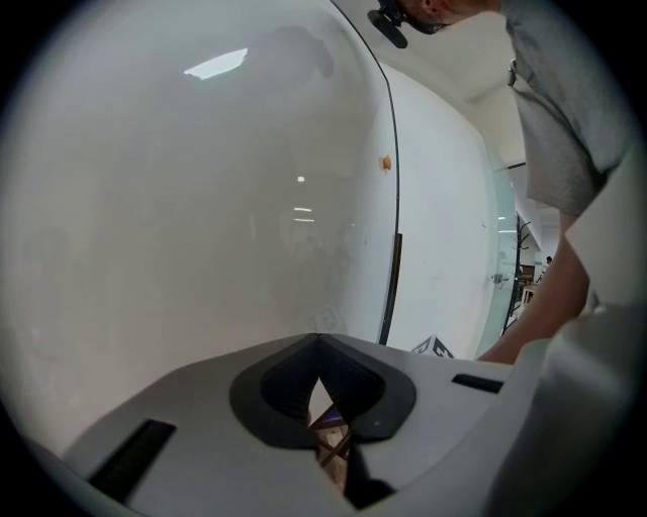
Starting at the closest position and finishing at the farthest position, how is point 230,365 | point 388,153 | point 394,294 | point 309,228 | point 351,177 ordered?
point 230,365, point 309,228, point 351,177, point 388,153, point 394,294

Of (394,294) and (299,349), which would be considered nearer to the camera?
(299,349)

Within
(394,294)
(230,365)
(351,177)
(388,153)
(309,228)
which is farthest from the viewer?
(394,294)

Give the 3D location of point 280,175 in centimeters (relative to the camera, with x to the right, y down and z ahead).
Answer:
(-3.1, -6.2, 10.2)

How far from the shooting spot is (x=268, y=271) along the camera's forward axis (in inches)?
4.18

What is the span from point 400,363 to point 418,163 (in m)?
0.960

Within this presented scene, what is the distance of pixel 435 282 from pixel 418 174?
60.5 cm

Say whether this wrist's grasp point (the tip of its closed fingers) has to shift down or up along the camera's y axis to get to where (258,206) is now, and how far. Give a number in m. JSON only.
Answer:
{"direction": "up", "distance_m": 0.088}

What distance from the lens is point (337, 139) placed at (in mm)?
145

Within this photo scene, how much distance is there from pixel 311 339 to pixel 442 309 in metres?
1.063

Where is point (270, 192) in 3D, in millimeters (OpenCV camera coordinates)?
(-36, -47, 99)

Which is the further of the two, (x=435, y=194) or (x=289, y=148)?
(x=435, y=194)

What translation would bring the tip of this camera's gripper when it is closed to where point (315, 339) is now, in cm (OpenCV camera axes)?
(-1.2, 0.1, -1.5)

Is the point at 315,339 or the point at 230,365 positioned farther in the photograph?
the point at 315,339

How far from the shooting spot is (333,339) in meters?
0.093

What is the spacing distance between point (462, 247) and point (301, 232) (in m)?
1.158

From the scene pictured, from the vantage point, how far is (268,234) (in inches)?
4.05

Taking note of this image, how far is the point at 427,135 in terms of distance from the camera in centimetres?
67.7

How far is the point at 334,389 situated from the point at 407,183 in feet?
2.783

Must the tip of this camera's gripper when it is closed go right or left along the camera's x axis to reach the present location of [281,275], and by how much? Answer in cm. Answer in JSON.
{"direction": "left", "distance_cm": 4.0}

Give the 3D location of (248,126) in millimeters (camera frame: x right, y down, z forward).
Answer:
(-50, -90, 78)

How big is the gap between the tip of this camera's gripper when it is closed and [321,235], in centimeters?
8.5

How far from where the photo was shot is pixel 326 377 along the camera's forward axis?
0.300ft

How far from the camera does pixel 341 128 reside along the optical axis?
149 millimetres

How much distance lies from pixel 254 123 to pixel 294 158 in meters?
0.040

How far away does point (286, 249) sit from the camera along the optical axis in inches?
4.59

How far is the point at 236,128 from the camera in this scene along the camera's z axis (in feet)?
0.236
